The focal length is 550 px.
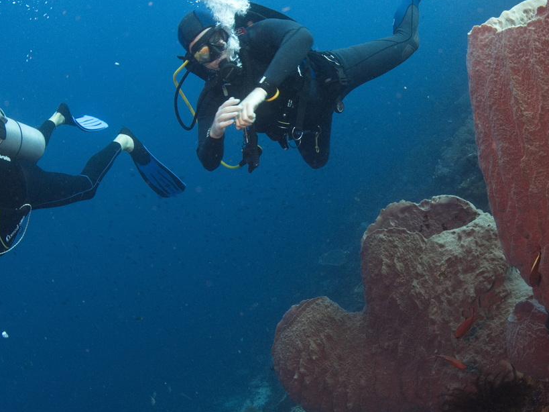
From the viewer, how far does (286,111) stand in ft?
19.0

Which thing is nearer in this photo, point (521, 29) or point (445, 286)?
point (521, 29)

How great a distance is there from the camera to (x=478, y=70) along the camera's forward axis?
2423 millimetres

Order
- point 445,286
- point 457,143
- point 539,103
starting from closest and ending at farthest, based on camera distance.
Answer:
point 539,103 < point 445,286 < point 457,143

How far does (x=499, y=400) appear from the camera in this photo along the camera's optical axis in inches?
130

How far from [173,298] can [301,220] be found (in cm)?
1025

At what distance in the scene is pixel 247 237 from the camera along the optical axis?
128 feet

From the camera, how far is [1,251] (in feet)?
22.3

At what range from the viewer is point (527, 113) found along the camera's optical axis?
228cm

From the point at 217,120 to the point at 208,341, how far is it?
2611cm

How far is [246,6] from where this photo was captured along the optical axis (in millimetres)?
5747

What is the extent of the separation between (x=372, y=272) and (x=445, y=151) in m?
10.8

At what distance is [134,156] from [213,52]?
378 centimetres

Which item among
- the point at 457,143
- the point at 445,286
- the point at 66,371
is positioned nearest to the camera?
the point at 445,286

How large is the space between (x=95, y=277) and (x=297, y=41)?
47344 mm

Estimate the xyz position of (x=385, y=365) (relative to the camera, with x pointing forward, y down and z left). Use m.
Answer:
(3.88, 1.13, -0.81)

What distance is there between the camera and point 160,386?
2825 cm

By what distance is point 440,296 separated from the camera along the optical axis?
3656 millimetres

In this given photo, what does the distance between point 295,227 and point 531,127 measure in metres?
35.0

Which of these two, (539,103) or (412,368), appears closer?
(539,103)

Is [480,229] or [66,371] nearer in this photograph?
[480,229]

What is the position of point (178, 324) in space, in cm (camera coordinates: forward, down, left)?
(3545, 720, 547)

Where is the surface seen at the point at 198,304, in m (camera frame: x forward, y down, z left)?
(36.19, 6.18, 4.38)
